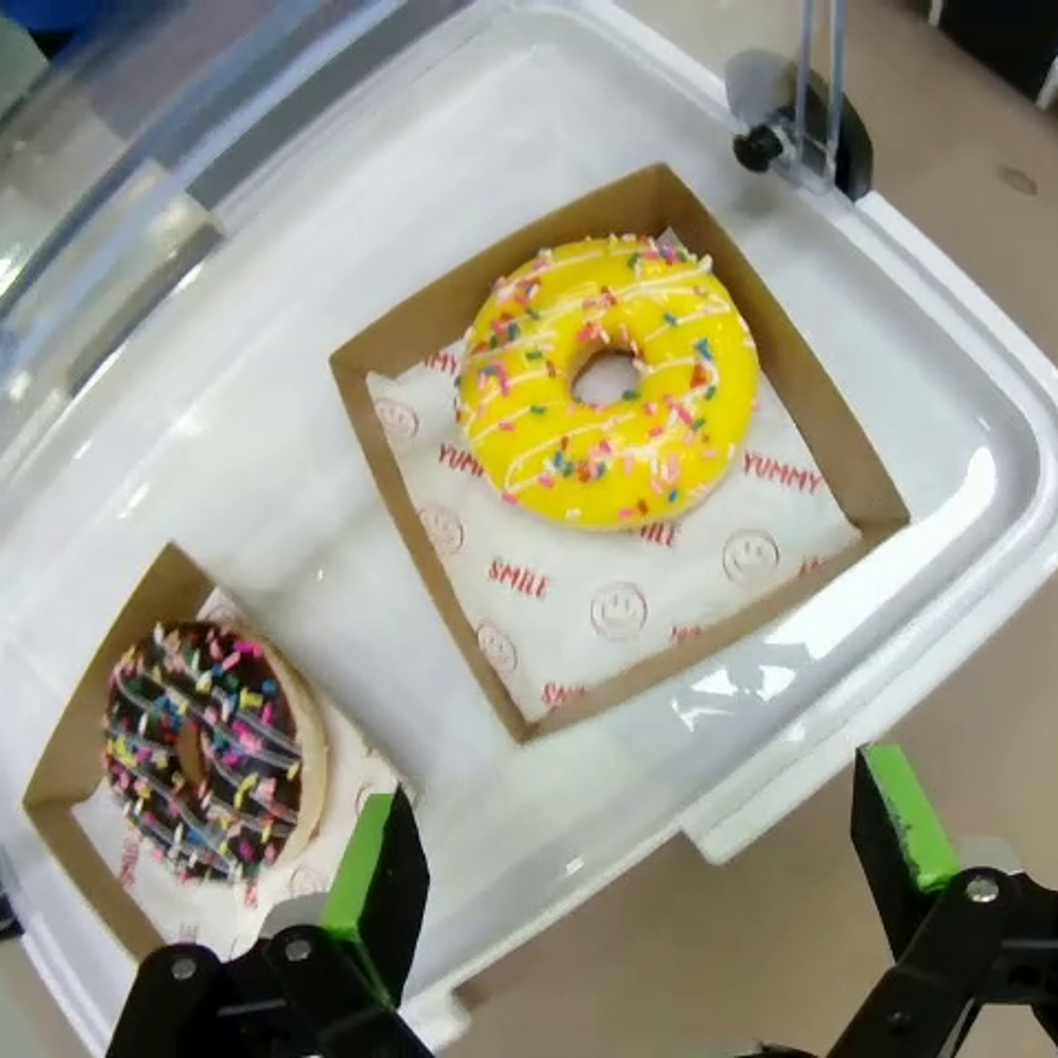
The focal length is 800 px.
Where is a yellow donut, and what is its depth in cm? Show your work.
Position in the image: (629, 463)
Edge pixels: (457, 382), (757, 382)
Apparent span = 757 - 457 = 300 px
True span ≈ 9.0 cm
Depth = focal length * true span / apparent span = 800 * 9.0 / 300 = 24.0 cm
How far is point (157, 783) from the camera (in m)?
0.23
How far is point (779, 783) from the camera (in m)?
0.22
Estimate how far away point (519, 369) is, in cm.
23.3
